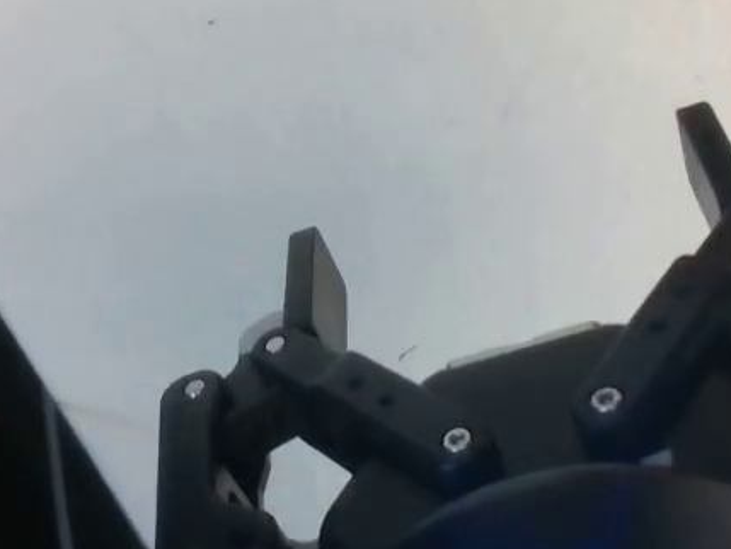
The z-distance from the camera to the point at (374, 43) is 466 millimetres.
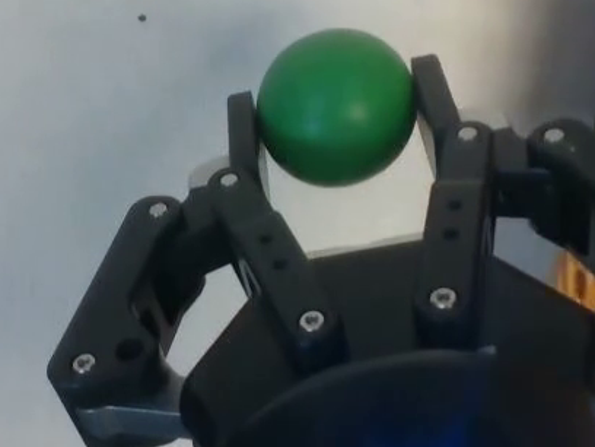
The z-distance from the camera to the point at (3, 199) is 361 millimetres.
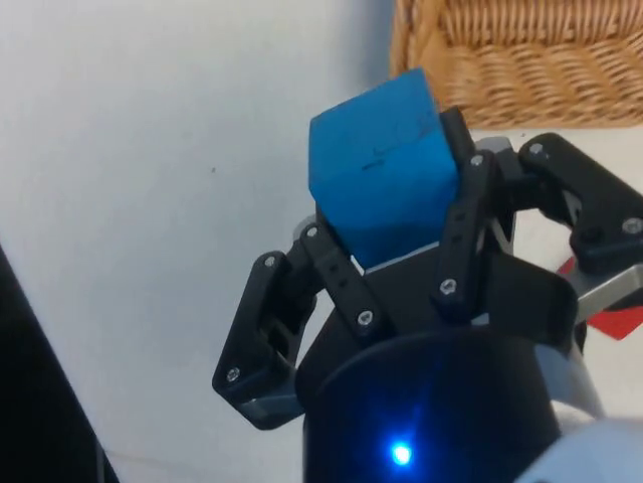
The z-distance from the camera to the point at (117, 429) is 615 millimetres.
